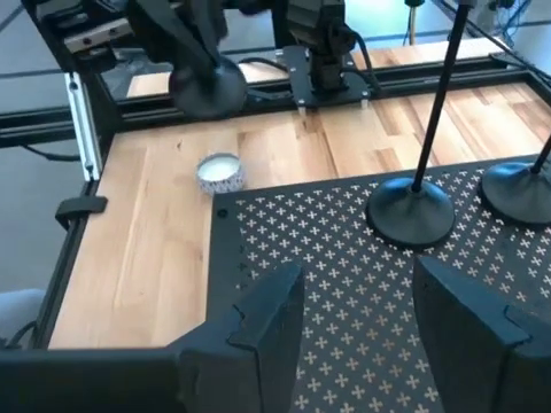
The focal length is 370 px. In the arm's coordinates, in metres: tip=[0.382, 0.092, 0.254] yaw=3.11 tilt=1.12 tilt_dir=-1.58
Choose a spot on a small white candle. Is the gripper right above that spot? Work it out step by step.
Small white candle: at (218, 173)
Going straight down, the gripper lands at: (355, 405)
Gap right in the image ≈ -0.166 m
Gap up in the image ≈ 0.309 m
Image right, in the arm's axes = (cos(yaw), sin(yaw)) = (cos(3.11), sin(3.11)) = (-1.000, 0.032)
Image up, in the arm's axes = (-sin(yaw), cos(yaw)) = (-0.032, -1.000)
Move = gap right * image right + gap up * image up = -0.166 * (-1.000, 0.032) + 0.309 * (-0.032, -1.000) = (0.156, -0.314) m
Goal = tip + move = (0.382, 0.092) + (0.156, -0.314) = (0.538, -0.222) m
Length of the move = sqrt(0.156^2 + (-0.314)^2) = 0.351 m
Lined up (within 0.02 m)? 0.351 >= 0.02, so no
